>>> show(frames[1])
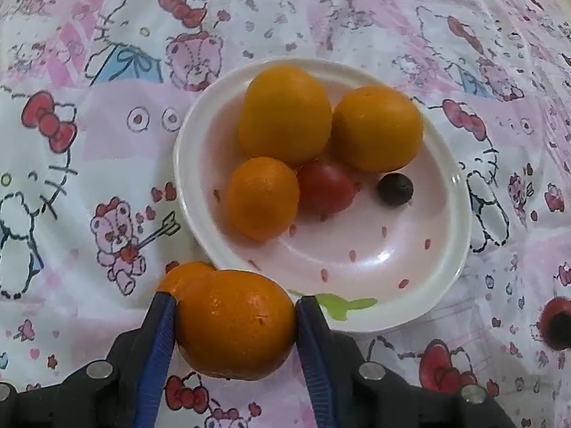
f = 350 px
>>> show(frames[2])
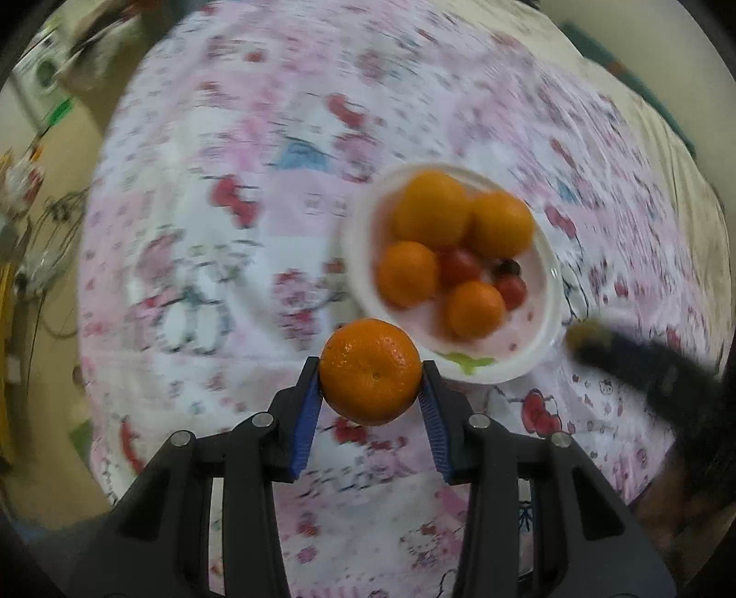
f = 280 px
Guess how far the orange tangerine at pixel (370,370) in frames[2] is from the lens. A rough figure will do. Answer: 98 mm.
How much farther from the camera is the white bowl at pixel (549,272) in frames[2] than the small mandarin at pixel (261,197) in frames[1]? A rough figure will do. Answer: 49 mm.
